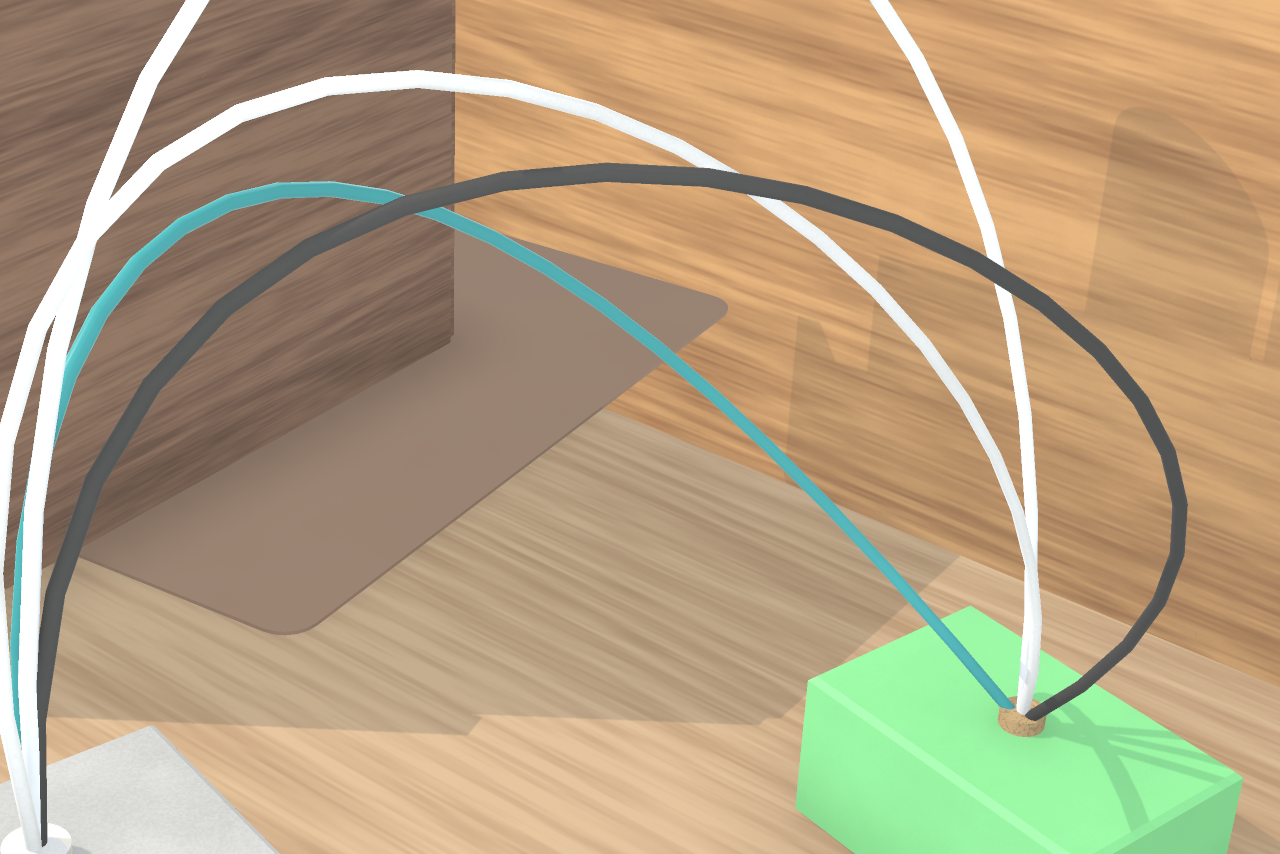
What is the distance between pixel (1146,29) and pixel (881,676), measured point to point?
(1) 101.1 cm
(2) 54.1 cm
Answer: (2)
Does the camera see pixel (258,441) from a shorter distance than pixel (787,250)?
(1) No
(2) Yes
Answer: (2)
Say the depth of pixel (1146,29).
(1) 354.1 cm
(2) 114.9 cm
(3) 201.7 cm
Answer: (2)
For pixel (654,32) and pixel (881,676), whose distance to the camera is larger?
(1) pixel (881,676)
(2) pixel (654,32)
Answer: (2)
